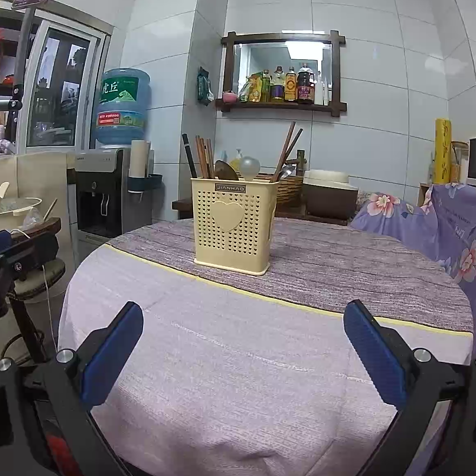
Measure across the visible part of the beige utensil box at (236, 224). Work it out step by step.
Actual size ≈ 13.4 cm
Opposite edges: (194, 220), (271, 229)
Apparent size = √((271 − 194)² + (229 − 220)²) = 78 px
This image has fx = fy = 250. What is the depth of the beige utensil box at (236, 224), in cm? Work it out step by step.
Depth = focal length × actual size / apparent size = 250 × 13.4 / 78 = 42.9 cm
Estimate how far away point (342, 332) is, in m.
0.262
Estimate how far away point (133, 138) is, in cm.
107.8
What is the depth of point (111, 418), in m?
0.134
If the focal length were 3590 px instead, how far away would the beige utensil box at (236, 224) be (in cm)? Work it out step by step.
Depth = focal length × actual size / apparent size = 3590 × 13.4 / 78 = 616.7 cm
